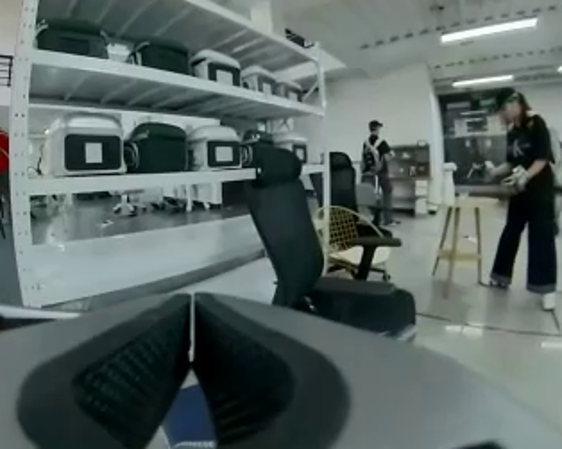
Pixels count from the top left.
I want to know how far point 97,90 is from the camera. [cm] 91.7 centimeters
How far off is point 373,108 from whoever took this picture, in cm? 480.4 centimeters
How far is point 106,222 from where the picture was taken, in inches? 131.5 inches
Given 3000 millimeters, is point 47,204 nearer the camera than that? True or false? False
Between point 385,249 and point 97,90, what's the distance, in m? 1.919 meters
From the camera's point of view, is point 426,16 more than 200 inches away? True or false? False
